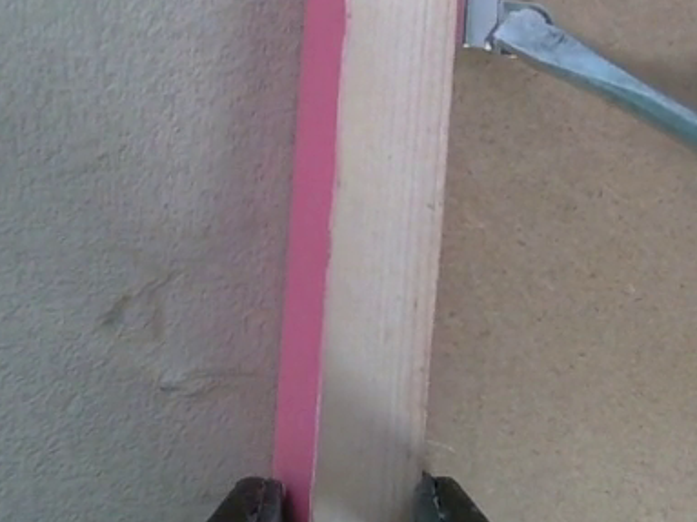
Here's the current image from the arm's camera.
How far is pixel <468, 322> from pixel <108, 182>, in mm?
53 mm.
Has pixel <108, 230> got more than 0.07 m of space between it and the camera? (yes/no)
Yes.
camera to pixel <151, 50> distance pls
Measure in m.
0.093 m.
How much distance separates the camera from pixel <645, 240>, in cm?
11.1 cm.
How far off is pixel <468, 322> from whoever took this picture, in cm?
10.3 cm.
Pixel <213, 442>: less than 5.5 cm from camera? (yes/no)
No.
